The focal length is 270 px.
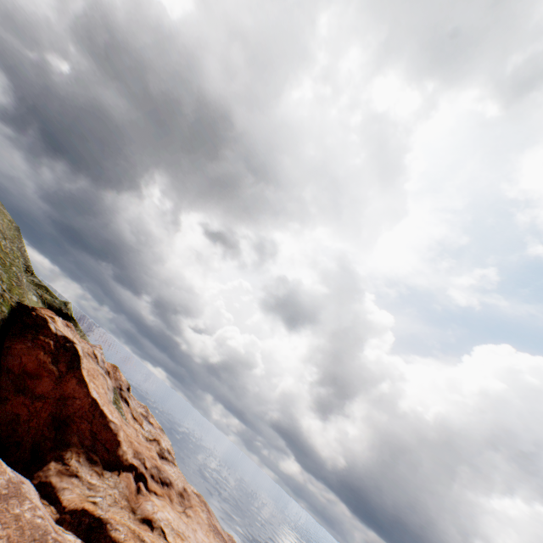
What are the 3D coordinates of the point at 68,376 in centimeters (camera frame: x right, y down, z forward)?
(-2460, 1269, 3288)

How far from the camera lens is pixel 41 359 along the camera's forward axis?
32812mm

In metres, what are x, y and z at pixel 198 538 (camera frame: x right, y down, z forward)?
(-9.49, 34.89, 35.50)

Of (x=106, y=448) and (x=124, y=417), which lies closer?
(x=106, y=448)

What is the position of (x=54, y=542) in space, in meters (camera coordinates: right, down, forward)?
(-13.69, 17.11, 17.14)

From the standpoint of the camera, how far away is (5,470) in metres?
19.1

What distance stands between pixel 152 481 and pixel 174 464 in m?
15.4

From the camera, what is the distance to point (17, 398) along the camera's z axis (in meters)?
29.9

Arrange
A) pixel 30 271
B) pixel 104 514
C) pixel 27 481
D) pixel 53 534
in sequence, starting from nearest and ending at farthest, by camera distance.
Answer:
pixel 53 534 → pixel 27 481 → pixel 104 514 → pixel 30 271

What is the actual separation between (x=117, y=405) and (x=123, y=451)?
1372 cm

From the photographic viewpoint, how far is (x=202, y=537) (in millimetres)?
36406

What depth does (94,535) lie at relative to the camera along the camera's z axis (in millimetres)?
24875

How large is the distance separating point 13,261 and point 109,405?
24.6m

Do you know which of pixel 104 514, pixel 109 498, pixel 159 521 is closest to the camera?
pixel 104 514

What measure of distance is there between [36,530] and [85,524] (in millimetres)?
11048

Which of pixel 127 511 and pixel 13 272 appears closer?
pixel 127 511

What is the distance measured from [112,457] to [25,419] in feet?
35.4

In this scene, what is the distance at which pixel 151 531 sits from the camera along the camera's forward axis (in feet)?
100

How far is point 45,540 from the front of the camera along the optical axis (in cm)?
1692

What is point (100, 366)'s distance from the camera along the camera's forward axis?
45656mm

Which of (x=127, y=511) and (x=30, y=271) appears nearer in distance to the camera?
(x=127, y=511)

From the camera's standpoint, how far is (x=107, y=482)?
31047mm

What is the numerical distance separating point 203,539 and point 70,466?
817 inches
